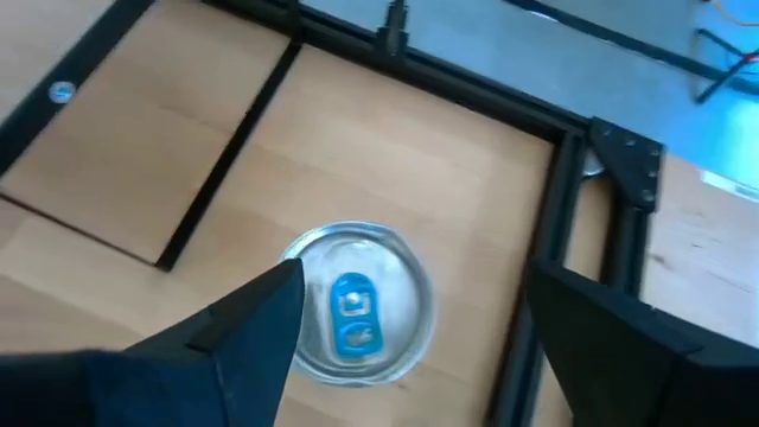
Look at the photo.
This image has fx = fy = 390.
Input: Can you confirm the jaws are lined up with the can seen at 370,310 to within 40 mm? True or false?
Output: False.
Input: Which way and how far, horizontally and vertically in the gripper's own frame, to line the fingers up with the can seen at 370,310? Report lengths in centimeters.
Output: 2 left / 9 down
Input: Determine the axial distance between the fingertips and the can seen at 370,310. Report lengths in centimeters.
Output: 12
